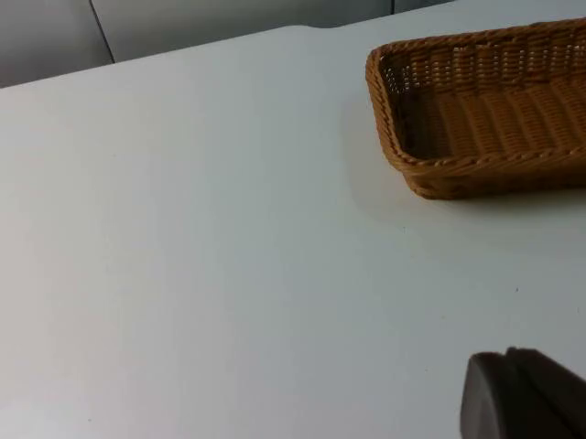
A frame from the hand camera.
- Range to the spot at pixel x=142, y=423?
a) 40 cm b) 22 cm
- a)
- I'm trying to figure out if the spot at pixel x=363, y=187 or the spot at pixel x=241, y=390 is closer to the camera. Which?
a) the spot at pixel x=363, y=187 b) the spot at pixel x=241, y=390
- b)
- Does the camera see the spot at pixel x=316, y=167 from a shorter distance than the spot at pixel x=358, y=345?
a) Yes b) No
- b)
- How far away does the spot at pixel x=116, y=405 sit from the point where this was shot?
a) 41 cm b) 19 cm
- a)
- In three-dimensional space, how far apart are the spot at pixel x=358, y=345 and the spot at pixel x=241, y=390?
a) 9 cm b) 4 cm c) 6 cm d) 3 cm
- a)
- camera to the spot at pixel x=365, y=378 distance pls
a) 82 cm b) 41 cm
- b)
